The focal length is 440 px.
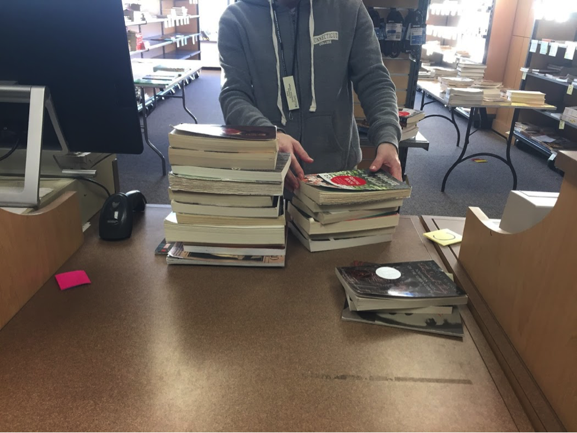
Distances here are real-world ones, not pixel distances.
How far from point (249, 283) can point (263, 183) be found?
0.20 meters

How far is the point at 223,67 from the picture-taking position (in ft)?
4.52

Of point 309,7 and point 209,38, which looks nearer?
point 309,7

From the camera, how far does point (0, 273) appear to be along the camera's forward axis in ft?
2.30

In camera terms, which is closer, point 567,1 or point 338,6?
point 338,6

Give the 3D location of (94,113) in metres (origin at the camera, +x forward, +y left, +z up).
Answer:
(0.95, 0.42, 0.22)

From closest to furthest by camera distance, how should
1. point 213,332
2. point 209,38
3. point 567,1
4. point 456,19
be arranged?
point 213,332 < point 567,1 < point 456,19 < point 209,38

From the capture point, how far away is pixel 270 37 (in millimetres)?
1361

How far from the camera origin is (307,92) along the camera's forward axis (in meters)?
1.42

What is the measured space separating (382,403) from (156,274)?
0.51 metres

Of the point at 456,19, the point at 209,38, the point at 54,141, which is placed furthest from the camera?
the point at 209,38

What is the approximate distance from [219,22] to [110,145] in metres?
0.60

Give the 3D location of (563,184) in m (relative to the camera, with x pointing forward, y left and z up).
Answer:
(0.59, -0.37, 0.04)

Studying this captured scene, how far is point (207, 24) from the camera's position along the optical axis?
9.65 meters

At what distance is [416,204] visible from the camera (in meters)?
3.26

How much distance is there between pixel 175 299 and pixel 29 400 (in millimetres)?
279

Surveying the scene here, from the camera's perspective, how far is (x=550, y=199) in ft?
2.30

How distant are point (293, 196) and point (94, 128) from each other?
18.6 inches

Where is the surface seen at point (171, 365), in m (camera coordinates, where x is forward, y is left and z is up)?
(0.65, 0.17, -0.22)

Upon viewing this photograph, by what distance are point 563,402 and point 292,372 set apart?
35 cm

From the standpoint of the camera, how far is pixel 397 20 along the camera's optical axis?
278 cm

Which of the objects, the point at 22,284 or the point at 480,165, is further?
the point at 480,165

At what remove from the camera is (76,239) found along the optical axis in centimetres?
97
